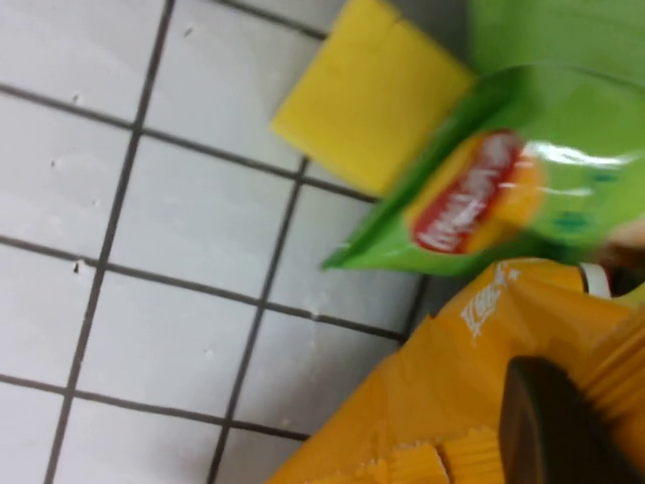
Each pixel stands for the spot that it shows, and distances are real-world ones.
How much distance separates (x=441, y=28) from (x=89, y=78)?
103mm

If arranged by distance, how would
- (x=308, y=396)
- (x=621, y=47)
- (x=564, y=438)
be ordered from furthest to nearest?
(x=308, y=396), (x=621, y=47), (x=564, y=438)

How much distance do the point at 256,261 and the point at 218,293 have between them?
0.051 feet

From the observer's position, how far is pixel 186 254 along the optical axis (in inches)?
7.36

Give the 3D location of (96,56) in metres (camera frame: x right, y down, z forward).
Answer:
(-0.063, -0.054, 0.173)

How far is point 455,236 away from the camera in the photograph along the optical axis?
0.491 feet

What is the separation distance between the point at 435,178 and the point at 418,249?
1.8cm

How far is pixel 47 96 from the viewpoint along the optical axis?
6.81 inches

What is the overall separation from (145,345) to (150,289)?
1.8 centimetres

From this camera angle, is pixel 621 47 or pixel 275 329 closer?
pixel 621 47

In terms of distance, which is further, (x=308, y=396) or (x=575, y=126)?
(x=308, y=396)

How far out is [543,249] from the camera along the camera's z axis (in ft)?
0.519

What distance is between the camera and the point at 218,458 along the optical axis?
0.199 metres

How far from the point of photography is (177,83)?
0.178 meters

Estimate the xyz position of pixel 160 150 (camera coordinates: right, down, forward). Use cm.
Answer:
(-4.7, -2.9, 18.0)

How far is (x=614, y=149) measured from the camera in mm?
136

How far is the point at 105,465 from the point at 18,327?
0.168 ft

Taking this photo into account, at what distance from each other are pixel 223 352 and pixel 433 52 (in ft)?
0.358

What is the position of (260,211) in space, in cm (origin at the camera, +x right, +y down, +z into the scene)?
(-1.8, -1.2, 18.8)

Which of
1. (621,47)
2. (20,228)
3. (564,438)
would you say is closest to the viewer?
(564,438)

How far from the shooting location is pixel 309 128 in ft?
0.499

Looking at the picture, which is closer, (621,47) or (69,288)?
(621,47)

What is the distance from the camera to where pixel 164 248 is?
0.185 m
